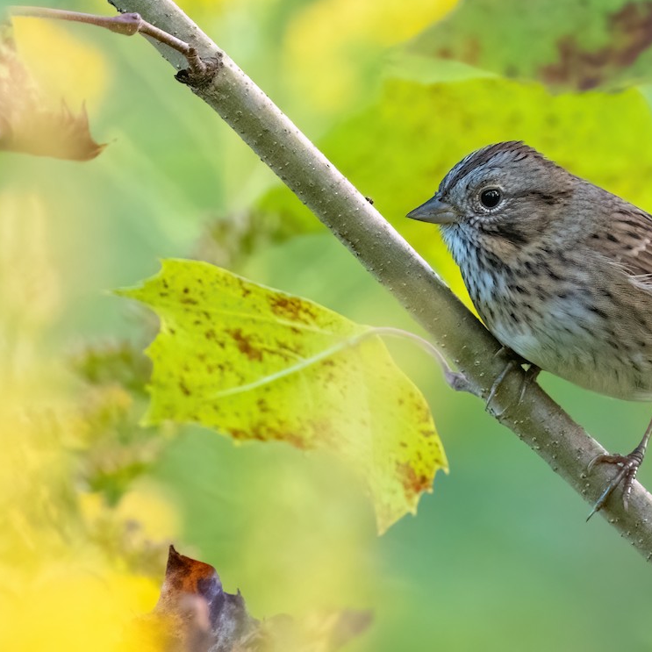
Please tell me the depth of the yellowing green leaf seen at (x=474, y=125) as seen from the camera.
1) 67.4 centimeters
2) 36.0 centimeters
2
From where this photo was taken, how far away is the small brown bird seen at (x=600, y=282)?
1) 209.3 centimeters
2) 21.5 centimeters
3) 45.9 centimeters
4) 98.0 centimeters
3
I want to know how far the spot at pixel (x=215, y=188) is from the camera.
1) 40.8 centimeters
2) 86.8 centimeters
1
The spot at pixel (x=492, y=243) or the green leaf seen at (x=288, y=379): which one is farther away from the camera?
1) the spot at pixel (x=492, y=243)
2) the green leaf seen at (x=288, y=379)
1
